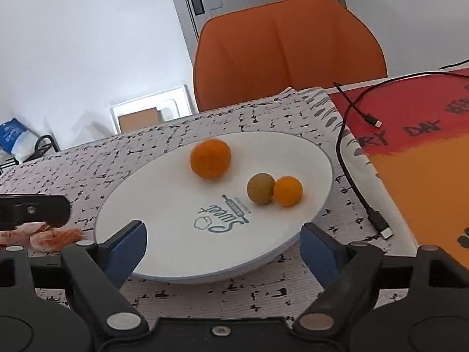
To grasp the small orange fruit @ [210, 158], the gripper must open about 1.5 in.
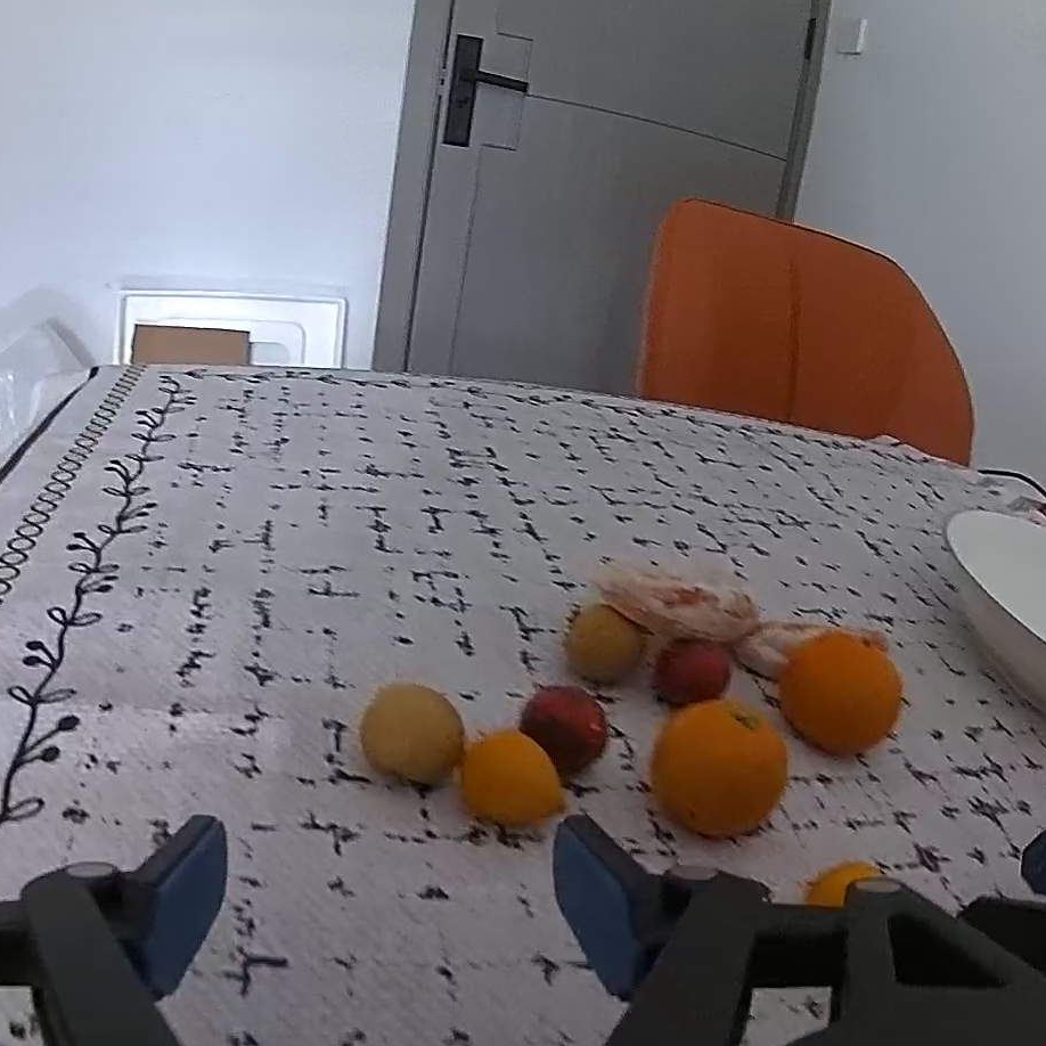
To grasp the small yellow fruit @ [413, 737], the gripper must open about 1.0 in.
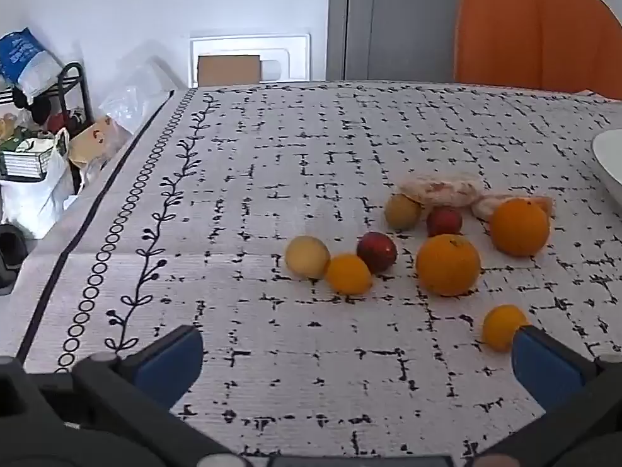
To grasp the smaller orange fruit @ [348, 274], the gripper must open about 1.0 in.
